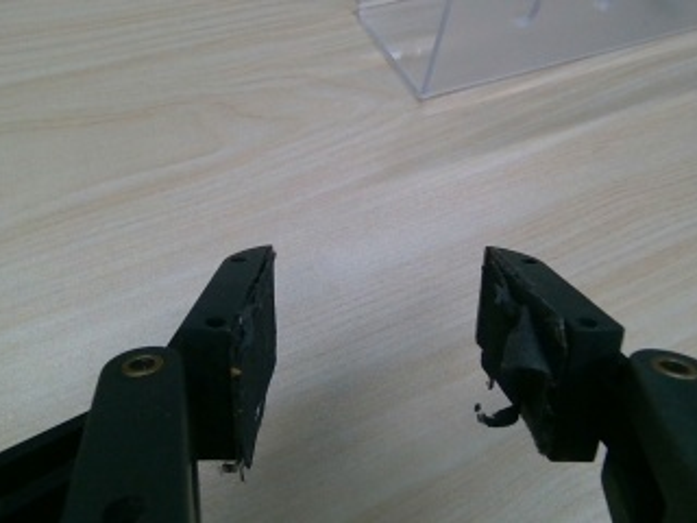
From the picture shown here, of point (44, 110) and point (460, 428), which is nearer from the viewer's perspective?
point (460, 428)

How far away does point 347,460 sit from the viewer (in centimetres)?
12.5

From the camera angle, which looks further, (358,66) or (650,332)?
(358,66)

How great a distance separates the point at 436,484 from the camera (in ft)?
0.407

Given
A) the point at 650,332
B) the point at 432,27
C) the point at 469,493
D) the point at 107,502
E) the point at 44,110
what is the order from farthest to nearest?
the point at 432,27 → the point at 44,110 → the point at 650,332 → the point at 469,493 → the point at 107,502

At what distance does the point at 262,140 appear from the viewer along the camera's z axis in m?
0.177

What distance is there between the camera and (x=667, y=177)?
18.4 centimetres

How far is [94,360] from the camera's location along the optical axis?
13.2 centimetres

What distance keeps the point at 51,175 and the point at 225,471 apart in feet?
0.384

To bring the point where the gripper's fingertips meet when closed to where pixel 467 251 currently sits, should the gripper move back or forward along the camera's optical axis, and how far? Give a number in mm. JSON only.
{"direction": "forward", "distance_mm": 47}

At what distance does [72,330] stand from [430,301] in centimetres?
10.7

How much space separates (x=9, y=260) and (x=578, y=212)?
0.191m

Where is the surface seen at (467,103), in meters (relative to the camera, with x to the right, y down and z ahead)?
(0.049, -0.065, 0.196)

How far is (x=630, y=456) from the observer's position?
0.220 feet

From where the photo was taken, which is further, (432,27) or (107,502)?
(432,27)

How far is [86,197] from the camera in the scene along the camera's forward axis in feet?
0.517

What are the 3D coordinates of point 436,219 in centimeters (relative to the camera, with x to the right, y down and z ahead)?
(3.1, -1.5, 16.6)

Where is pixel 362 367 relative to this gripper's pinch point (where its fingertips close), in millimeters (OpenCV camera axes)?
(-3, 23, 24)

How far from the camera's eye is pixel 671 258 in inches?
6.54

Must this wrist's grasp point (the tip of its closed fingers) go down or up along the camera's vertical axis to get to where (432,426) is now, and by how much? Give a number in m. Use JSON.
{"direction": "down", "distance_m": 0.038}

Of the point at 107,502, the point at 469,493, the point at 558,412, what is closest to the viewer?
the point at 107,502

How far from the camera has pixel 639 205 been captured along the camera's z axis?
17.6 cm

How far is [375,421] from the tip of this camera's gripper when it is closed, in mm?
40

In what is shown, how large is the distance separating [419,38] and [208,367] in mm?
192

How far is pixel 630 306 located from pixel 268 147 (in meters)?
0.136

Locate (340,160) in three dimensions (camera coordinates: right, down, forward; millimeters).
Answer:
(-3, -37, 175)

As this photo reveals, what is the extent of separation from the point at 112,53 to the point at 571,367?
205mm
